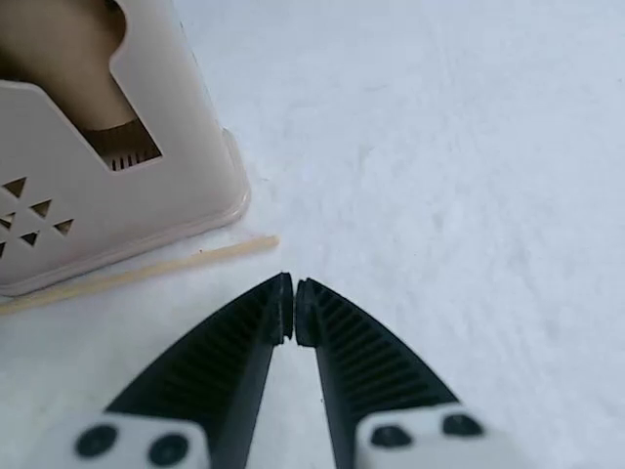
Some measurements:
lens-to-surface at (473, 83) distance:
273 mm.
camera depth of the surface at (341, 121):
271 mm.
real distance the surface at (321, 280) to the surface at (473, 83):
158 mm.
farther from viewpoint the surface at (398, 413) vs the surface at (464, 172):
The surface at (464, 172).
the surface at (421, 410)/the surface at (321, 280) farther from lens:
The surface at (321, 280).
camera range to the surface at (458, 240):
223 mm.
